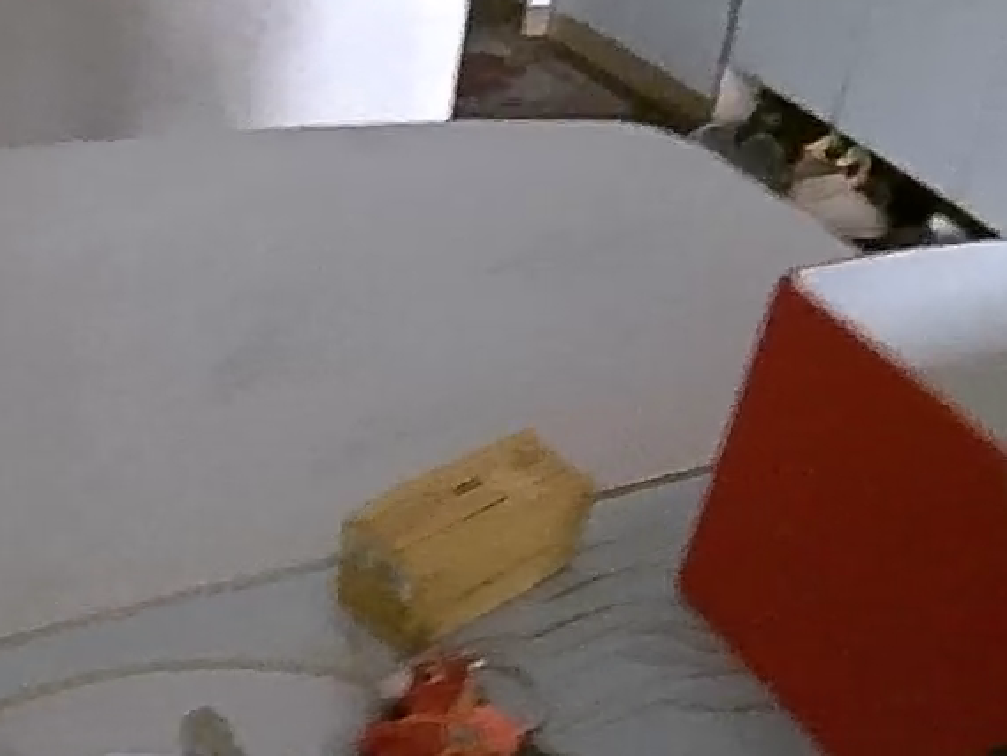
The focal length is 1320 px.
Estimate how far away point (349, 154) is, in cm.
56.5
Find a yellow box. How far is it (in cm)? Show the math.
Pixel: (478, 528)
Edges: (344, 605), (581, 473)
Size in the image = √((581 − 344)² + (605 − 473)²) = 271 px
Real size ≈ 7.3 cm
Depth = focal length × real size ÷ size in the image = 1320 × 7.3 ÷ 271 = 35.6 cm
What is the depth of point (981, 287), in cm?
35.8
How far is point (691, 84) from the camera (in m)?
2.501
